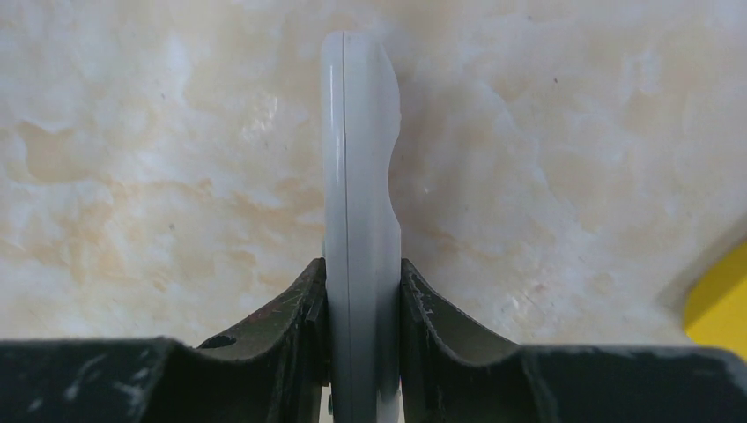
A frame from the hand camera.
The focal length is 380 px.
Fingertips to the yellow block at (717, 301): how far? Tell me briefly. It's 12.1 cm.
